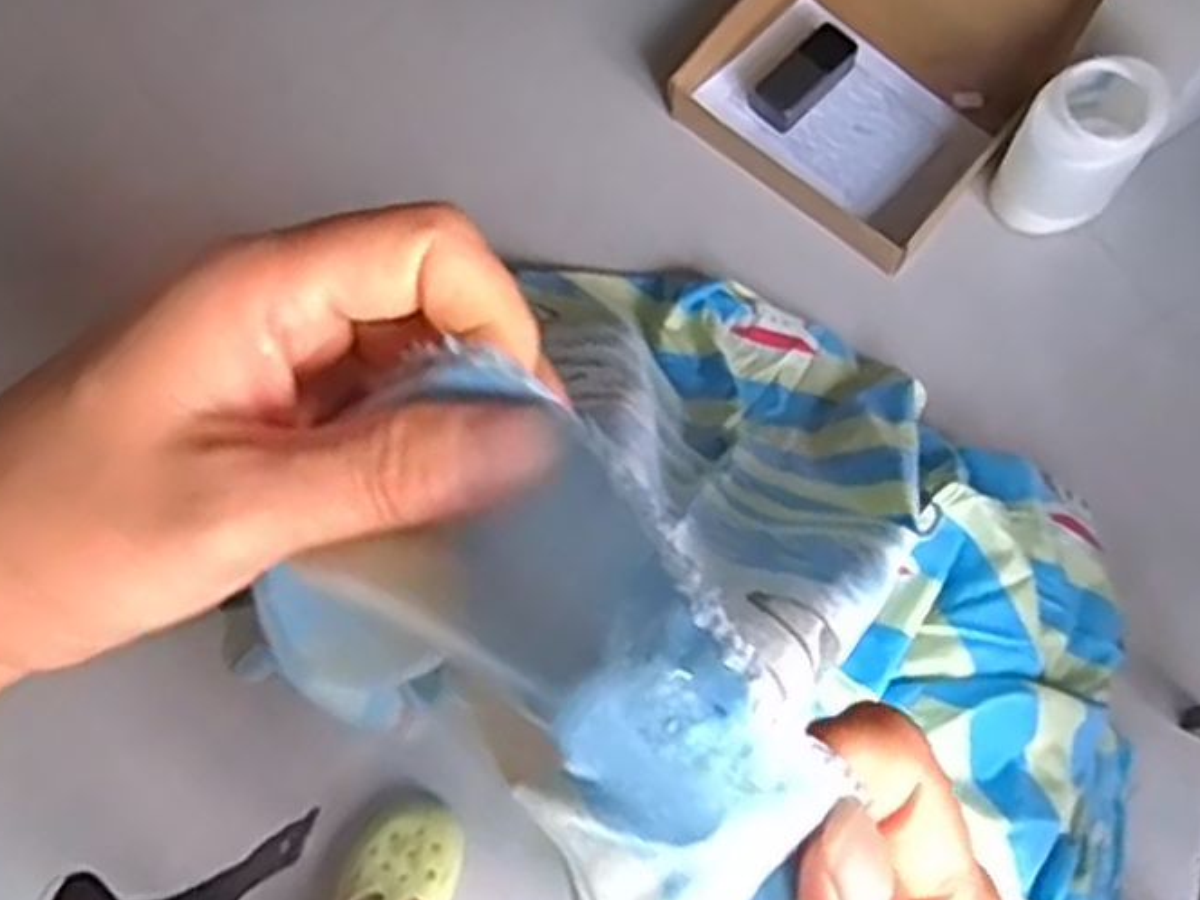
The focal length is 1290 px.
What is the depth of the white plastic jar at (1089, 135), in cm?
134.9
